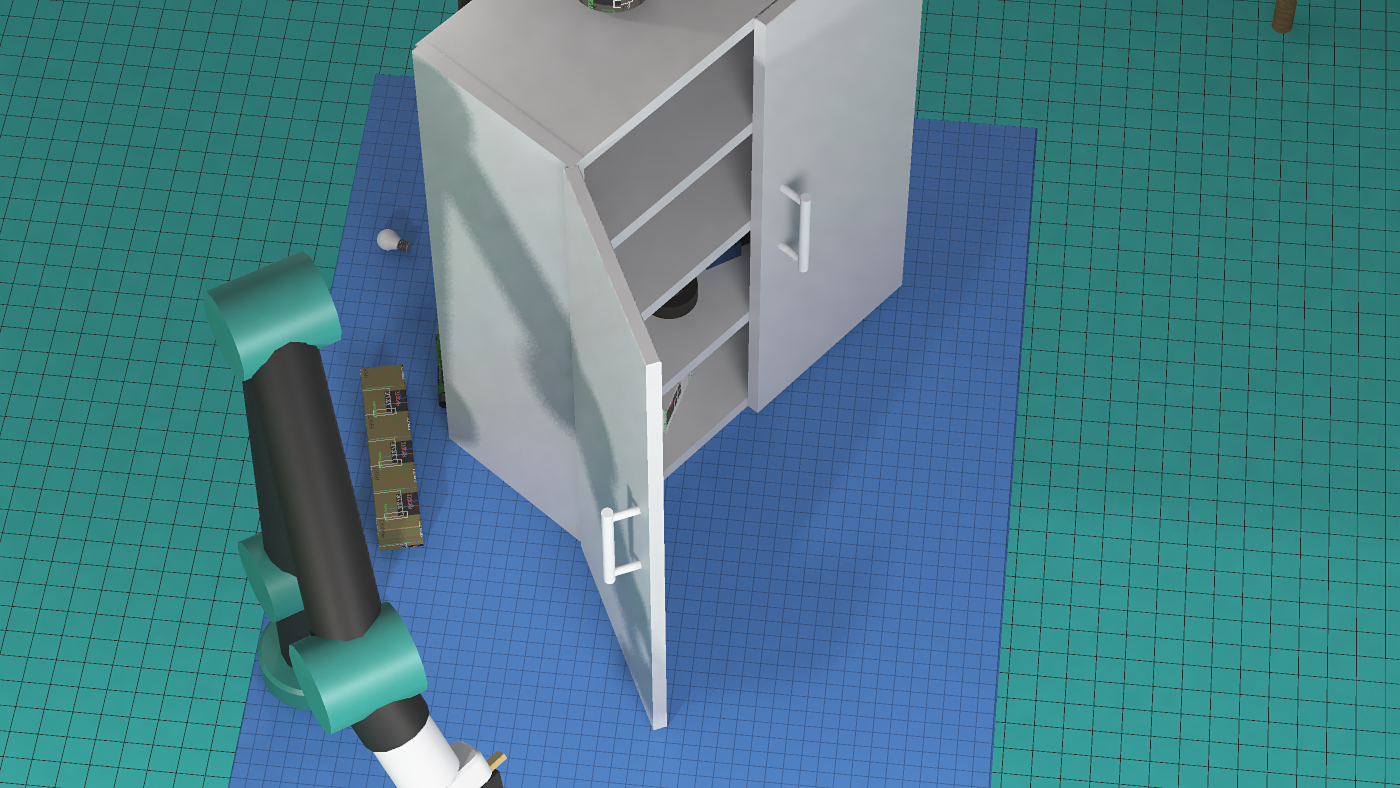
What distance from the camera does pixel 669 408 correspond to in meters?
3.800

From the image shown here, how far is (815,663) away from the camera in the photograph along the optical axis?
3.681 meters

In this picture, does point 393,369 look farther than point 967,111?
No

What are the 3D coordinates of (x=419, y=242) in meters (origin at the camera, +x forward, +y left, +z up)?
(3.986, 0.300, 0.162)

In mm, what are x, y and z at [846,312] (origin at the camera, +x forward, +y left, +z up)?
(3879, -152, 85)

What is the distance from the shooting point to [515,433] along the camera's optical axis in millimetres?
3711

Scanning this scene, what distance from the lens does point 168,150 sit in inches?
194.27

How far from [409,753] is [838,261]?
2.752 feet

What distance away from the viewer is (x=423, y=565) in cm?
374.8

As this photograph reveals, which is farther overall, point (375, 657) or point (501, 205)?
point (501, 205)

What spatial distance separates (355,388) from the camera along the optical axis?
152.55 inches

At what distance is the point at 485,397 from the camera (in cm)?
370.8

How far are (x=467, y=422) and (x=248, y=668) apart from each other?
2.665 ft

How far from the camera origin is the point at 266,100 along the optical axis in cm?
498.4

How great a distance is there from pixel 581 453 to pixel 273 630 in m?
0.357

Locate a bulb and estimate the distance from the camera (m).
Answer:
(392, 241), 3.964 m

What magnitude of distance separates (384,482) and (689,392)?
333mm

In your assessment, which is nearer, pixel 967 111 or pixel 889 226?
pixel 889 226
